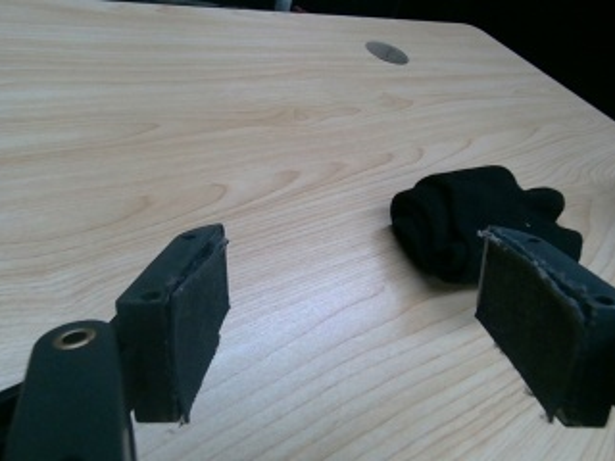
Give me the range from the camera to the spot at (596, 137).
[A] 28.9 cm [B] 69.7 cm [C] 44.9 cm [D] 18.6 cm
[C] 44.9 cm
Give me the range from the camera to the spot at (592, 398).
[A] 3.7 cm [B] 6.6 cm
[B] 6.6 cm
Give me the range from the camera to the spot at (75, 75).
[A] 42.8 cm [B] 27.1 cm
[B] 27.1 cm
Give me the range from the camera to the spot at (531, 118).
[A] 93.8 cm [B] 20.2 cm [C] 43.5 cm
[C] 43.5 cm
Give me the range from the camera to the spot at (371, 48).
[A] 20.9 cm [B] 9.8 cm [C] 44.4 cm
[C] 44.4 cm
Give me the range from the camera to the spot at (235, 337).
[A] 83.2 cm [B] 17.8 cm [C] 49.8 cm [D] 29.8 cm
[B] 17.8 cm
